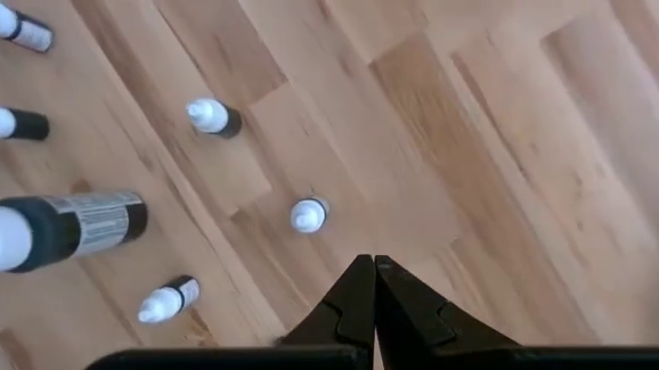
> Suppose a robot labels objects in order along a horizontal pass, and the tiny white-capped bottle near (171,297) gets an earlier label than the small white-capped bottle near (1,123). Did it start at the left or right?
right
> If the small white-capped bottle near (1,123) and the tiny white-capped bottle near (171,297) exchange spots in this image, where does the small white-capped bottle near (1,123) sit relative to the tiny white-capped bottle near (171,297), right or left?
right
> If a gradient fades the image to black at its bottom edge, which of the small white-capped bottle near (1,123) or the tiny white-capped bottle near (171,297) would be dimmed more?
the tiny white-capped bottle
